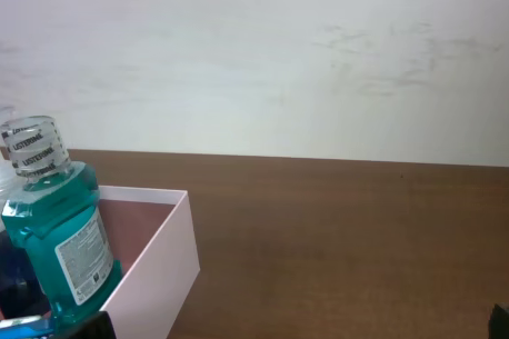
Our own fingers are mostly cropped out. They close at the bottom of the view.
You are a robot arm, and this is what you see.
How far ahead of the fingertips, along the approach axis, is the teal bottle at (50, 212)? Answer in mm. 141
The teal bottle at (50, 212): left or right of the hand? left
